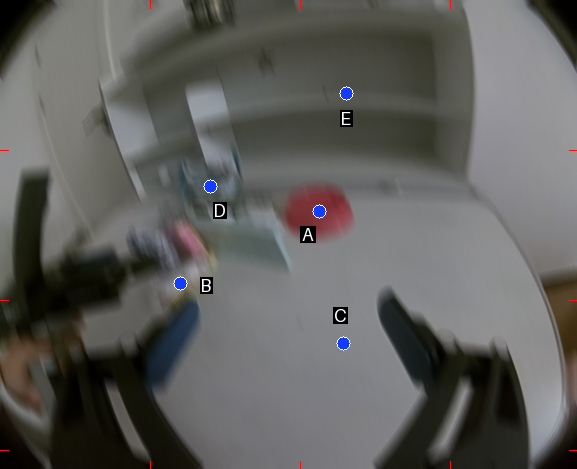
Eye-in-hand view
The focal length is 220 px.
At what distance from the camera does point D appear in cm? About 33.9 cm.
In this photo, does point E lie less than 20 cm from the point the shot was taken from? No.
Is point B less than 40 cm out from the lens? Yes.
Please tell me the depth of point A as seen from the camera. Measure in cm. About 25.6 cm.
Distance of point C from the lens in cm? About 15.4 cm.
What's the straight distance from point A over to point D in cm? About 19.0 cm.
